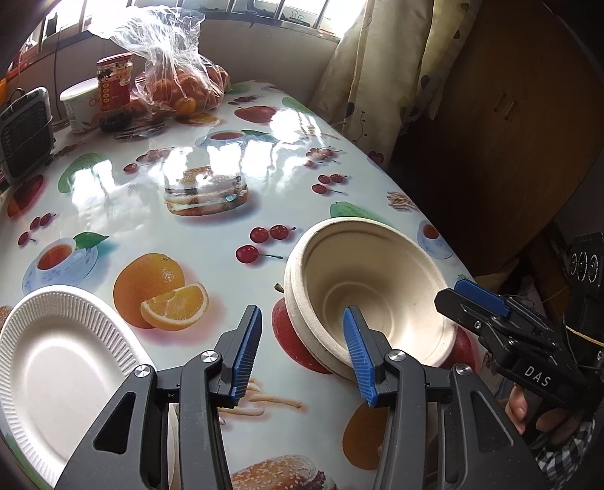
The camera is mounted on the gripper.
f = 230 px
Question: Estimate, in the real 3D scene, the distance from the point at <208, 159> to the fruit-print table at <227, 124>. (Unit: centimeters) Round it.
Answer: ~12 cm

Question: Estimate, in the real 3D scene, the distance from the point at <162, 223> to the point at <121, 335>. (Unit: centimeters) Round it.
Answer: ~12 cm

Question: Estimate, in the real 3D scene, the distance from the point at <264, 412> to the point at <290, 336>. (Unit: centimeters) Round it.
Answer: ~6 cm

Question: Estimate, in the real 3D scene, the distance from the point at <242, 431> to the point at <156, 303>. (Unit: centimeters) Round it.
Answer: ~11 cm

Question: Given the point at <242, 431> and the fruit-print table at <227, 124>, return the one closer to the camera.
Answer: It's the point at <242, 431>.

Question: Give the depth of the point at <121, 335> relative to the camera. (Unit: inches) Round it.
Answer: It's about 4 in away.

